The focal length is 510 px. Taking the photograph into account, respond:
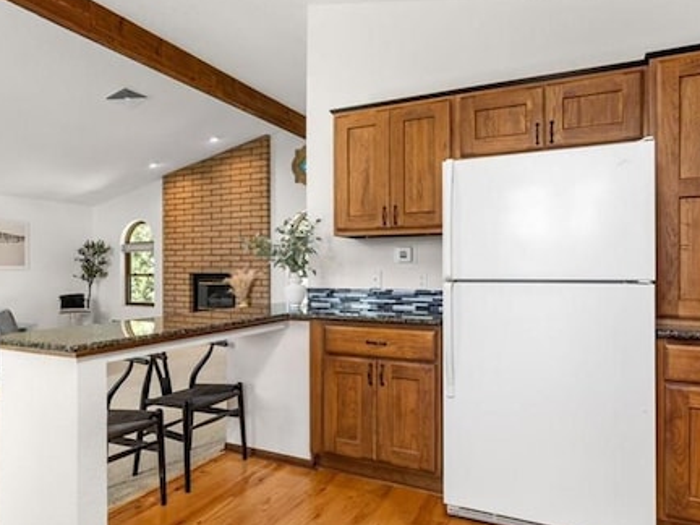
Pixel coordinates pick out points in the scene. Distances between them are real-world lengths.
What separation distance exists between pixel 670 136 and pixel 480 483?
1688 mm

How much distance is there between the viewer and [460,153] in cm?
268

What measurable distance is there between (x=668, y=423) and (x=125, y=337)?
216 cm

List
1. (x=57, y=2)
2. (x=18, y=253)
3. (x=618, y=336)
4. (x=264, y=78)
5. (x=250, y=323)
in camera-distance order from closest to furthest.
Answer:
(x=618, y=336) < (x=250, y=323) < (x=57, y=2) < (x=264, y=78) < (x=18, y=253)

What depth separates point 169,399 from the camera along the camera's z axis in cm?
277

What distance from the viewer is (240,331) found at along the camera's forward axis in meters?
2.56

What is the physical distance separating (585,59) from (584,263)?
1.37 m

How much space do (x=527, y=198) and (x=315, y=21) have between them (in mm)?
2091

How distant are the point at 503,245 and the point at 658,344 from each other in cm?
73

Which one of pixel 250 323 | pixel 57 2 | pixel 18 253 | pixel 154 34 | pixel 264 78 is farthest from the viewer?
pixel 18 253

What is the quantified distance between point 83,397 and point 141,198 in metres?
7.73

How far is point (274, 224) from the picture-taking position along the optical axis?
24.9ft

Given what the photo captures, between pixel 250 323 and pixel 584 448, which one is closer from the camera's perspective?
pixel 584 448

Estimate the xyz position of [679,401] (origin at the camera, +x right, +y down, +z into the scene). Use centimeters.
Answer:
(132, 56, 204)

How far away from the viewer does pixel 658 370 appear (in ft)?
6.79

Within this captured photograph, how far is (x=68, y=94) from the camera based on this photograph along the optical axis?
5.22 metres

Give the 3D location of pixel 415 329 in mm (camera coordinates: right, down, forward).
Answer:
(335, 348, 2593)

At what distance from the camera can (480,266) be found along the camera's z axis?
2.29 m

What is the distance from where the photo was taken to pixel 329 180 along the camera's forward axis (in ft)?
10.9

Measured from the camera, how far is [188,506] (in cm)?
241

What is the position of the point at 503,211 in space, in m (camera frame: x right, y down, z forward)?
(0.67, -0.22, 2.25)

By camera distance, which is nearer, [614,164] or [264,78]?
[614,164]
